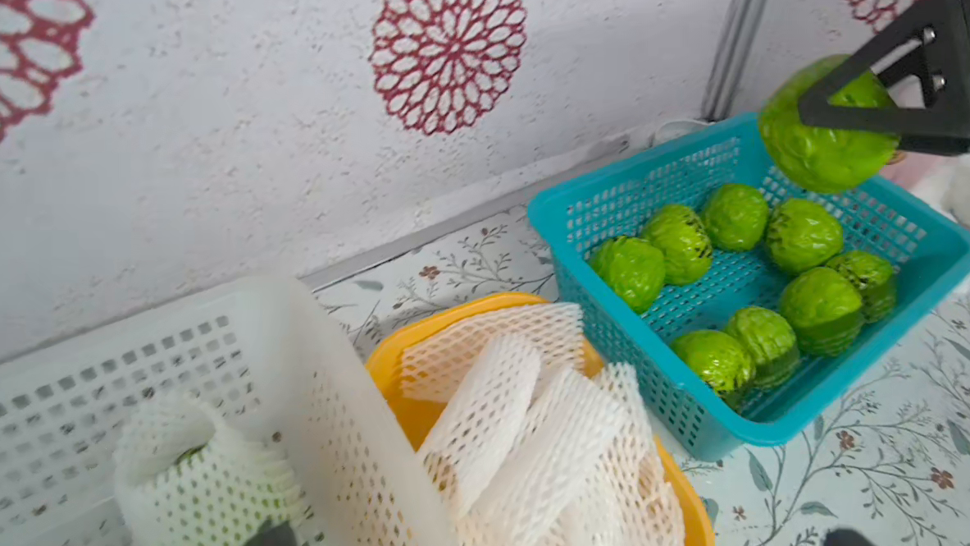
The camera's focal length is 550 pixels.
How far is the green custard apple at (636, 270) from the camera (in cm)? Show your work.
True size ≈ 6.5 cm
Edge pixels: (607, 240), (659, 293)
Size in pixels = √((659 - 607)² + (293 - 240)²) = 74 px
Distance = focal length × true size / size in pixels = 550 × 6.5 / 74 = 48.3 cm
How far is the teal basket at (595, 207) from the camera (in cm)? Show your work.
True size ≈ 26.7 cm
Edge pixels: (655, 147), (859, 376)
Size in pixels = √((859 - 655)² + (376 - 147)²) = 307 px
Distance = focal length × true size / size in pixels = 550 × 26.7 / 307 = 47.8 cm
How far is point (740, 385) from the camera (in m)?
0.431
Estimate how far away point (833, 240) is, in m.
0.546
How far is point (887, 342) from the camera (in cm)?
39.3
